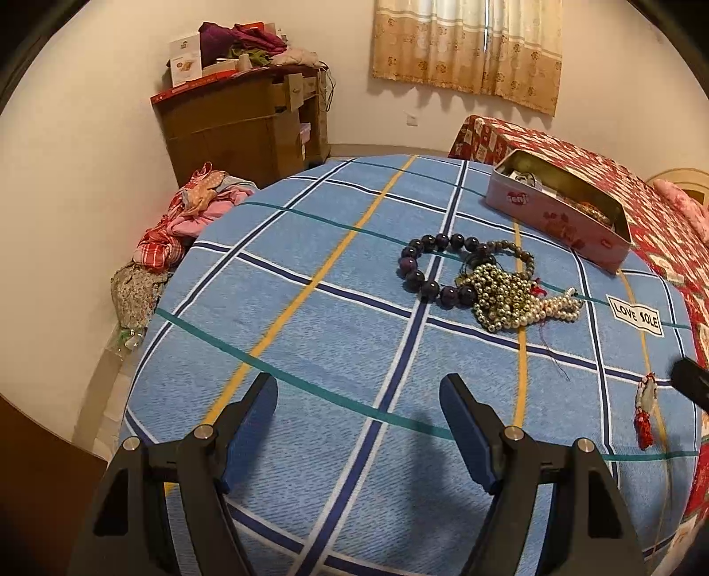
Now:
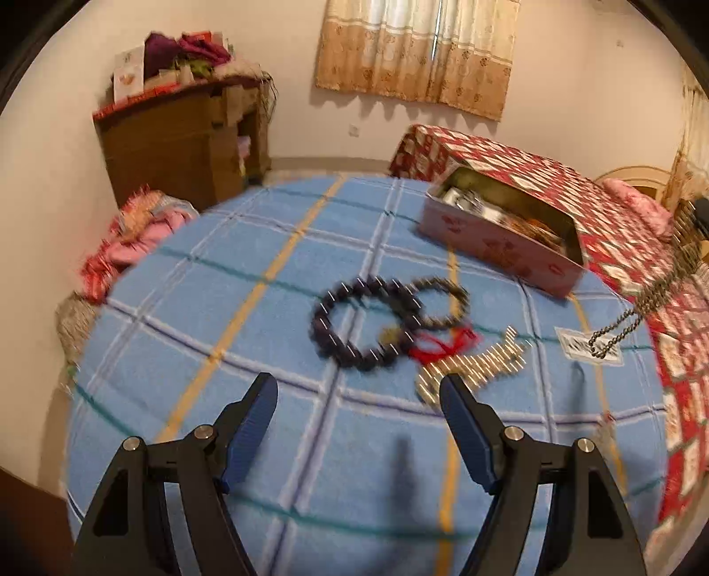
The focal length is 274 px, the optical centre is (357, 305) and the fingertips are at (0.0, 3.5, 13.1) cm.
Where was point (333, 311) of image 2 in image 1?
[419, 257]
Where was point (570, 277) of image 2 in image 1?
[619, 253]
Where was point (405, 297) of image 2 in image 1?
[481, 251]
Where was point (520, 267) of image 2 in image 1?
[574, 240]
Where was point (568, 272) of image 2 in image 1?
[617, 247]
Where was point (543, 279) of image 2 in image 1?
[595, 253]
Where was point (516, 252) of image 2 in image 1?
[571, 226]
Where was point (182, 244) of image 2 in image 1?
[268, 199]
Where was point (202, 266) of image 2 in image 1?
[293, 214]
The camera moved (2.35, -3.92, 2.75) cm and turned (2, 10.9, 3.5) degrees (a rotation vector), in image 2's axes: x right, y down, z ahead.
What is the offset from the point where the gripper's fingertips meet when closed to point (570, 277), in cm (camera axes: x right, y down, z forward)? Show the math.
Match in image 1: (619, 253)
Lens distortion: too large to triangulate
Depth ≈ 22.0 cm
Right of the camera ≈ 22.3 cm
Down from the camera ≈ -2.9 cm
Offset = (right, down, depth) - fingertips = (22.3, -2.9, 22.0) - (0.0, 3.5, 13.1) = (22.3, -6.4, 8.9) cm
Is that point where the fingertips would close? no
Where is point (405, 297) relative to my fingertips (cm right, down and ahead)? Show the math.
Match in image 1: (481, 251)
Lens distortion: too large to triangulate
Depth ≈ 20.4 cm
Right of the camera = (x - centre x) × depth / focal length = (405 - 357) × 20.4 / 274 = 3.6 cm
Down from the camera = (y - centre y) × depth / focal length = (297 - 305) × 20.4 / 274 = -0.6 cm
Offset = (right, down, depth) - fingertips = (3.6, -0.6, 20.4) - (0.0, 3.5, 13.1) = (3.6, -4.1, 7.3) cm
Is that point where the fingertips would close? no
